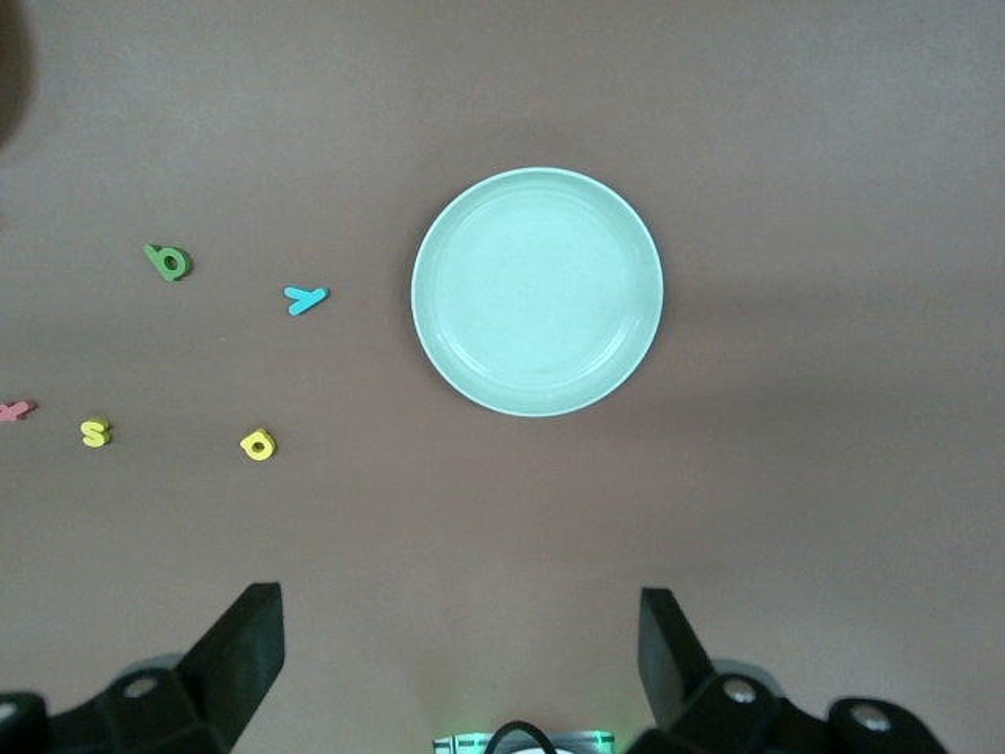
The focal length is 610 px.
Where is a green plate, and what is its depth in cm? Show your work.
Position in the image: (539, 294)
Opposite edges: (412, 292), (663, 292)
Apparent size = 663 - 412 = 251 px
Real size ≈ 19.8 cm
Distance = focal length * real size / apparent size = 610 * 19.8 / 251 = 48.1 cm
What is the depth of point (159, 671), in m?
0.122
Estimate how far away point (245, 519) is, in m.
0.569
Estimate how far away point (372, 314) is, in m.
0.509
